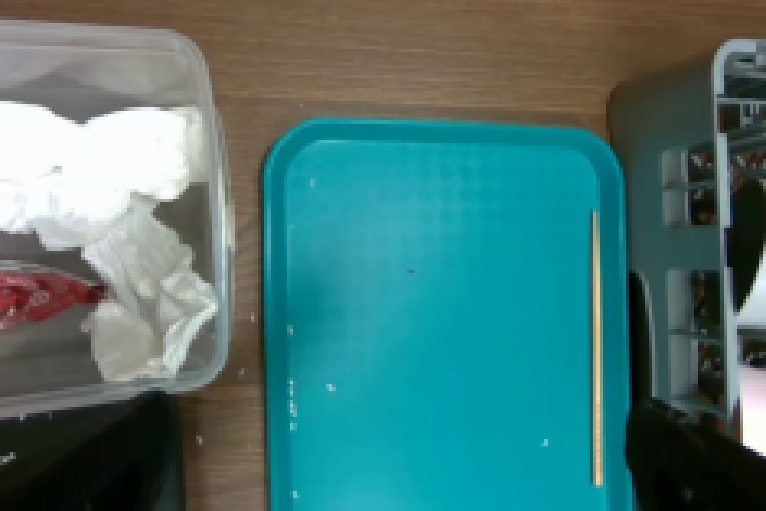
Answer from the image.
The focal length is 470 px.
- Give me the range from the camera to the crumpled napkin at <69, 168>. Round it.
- 0.29 meters
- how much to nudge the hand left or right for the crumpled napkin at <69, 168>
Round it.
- 0.21 meters to the left
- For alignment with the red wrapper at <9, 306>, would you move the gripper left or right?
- Left
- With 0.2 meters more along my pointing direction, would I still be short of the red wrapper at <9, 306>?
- No
